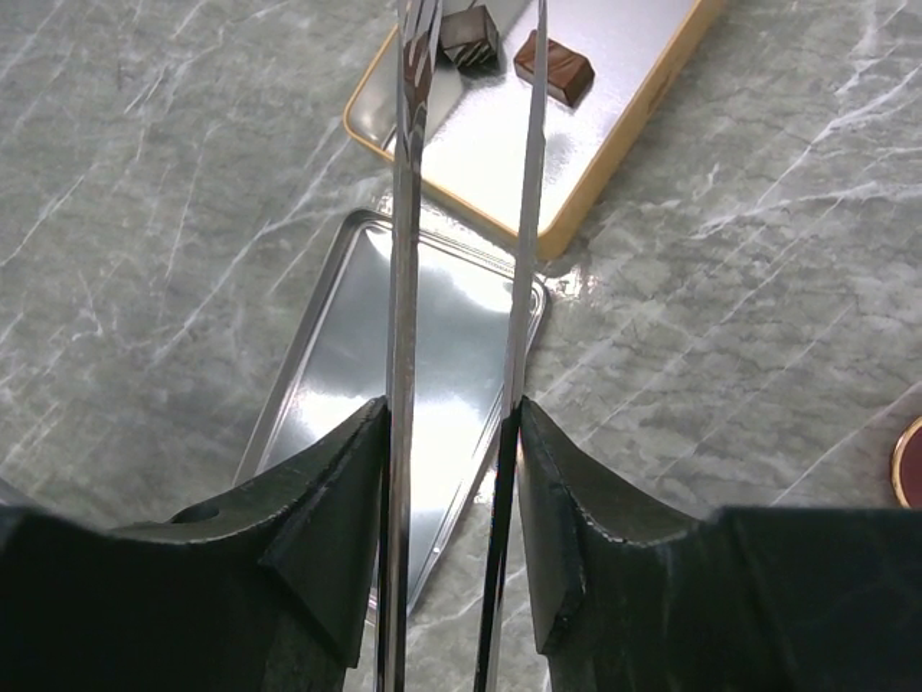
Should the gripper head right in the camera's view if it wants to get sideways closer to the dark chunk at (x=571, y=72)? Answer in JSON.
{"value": "yes"}
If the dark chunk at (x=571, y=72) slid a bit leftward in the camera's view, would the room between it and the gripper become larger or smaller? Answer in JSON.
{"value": "smaller"}
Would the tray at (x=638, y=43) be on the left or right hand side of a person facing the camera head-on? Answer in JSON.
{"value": "left"}
